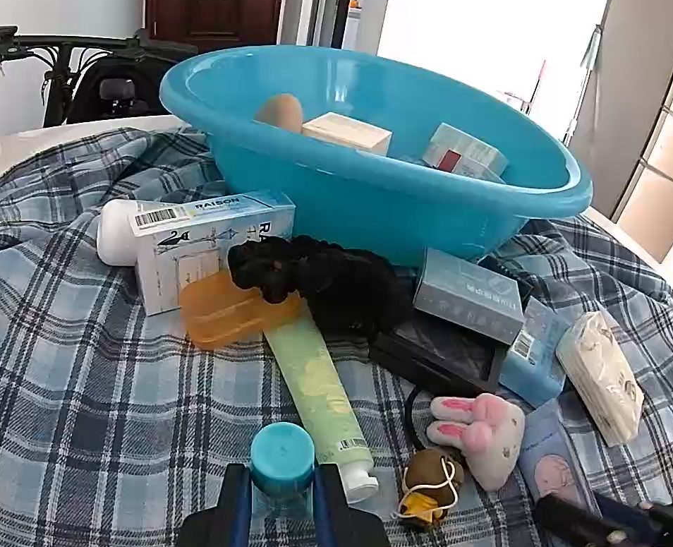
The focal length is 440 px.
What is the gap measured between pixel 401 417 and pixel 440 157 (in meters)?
0.27

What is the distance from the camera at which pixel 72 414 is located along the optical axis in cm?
16.2

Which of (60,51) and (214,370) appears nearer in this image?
(214,370)

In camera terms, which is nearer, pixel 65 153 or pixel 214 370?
pixel 214 370

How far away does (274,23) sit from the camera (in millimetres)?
3588

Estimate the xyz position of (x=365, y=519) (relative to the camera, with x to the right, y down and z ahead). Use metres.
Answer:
(0.008, 0.055, 0.088)

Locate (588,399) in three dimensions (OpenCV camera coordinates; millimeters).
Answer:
(155, 67, 223)

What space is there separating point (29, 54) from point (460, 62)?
146.2cm

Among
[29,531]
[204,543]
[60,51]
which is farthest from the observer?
[60,51]

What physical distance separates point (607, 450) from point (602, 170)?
1758mm

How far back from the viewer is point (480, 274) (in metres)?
0.25

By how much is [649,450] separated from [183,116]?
0.37 metres

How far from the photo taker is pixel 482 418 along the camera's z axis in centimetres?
18.5

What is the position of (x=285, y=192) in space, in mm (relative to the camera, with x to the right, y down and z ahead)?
(-30, -50, 260)

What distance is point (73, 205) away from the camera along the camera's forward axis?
27.8cm

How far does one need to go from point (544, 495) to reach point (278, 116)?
312 mm

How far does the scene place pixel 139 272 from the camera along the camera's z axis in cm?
20.7

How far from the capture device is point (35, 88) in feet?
4.21

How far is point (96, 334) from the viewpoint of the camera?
7.71 inches

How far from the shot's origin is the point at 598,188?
159.5 centimetres

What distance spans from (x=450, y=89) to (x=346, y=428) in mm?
408

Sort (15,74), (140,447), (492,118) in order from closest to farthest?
(140,447) < (492,118) < (15,74)

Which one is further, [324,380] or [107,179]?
[107,179]
